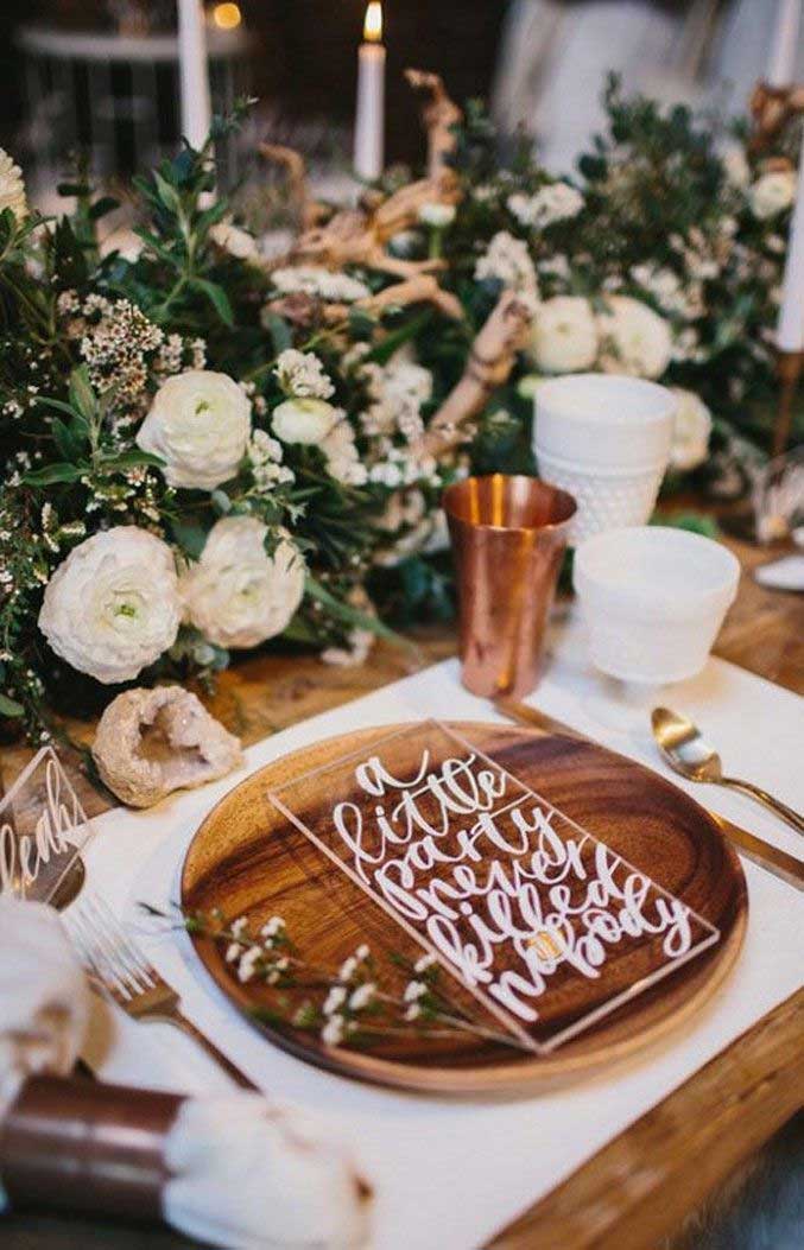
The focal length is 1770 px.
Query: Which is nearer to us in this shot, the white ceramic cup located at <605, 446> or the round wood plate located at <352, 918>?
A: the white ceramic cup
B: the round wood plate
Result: B
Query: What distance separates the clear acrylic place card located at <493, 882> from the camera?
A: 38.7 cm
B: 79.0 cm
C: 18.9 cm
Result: B
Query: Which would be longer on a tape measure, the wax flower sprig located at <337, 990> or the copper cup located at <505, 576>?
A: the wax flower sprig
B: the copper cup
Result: A
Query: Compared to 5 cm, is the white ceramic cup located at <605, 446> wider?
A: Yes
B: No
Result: A
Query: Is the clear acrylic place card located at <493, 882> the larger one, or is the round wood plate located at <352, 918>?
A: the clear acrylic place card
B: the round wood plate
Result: B
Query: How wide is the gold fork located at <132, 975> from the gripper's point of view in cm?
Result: 2.2 cm
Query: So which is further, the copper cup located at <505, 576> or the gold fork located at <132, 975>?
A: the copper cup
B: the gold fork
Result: A
